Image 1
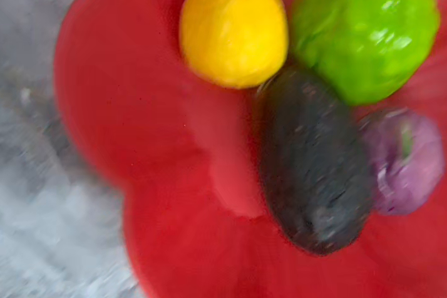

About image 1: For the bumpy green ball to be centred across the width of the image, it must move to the left.
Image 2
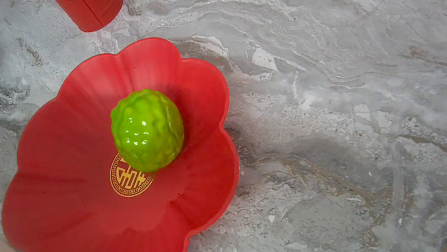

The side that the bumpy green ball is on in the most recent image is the left.
